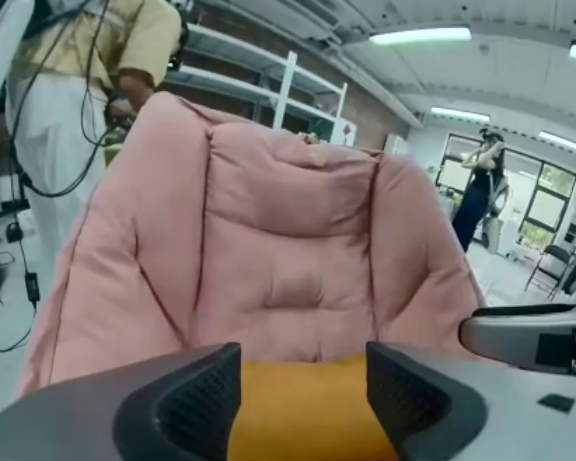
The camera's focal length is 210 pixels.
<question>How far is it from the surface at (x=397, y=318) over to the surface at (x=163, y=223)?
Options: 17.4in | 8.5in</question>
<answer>17.4in</answer>
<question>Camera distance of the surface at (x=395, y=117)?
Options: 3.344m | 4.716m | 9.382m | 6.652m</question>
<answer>4.716m</answer>
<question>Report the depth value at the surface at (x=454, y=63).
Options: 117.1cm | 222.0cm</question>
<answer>222.0cm</answer>
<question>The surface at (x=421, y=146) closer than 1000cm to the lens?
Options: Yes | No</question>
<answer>Yes</answer>
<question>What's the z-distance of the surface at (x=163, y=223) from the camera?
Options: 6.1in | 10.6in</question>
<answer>10.6in</answer>
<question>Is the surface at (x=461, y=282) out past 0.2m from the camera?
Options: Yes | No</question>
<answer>Yes</answer>
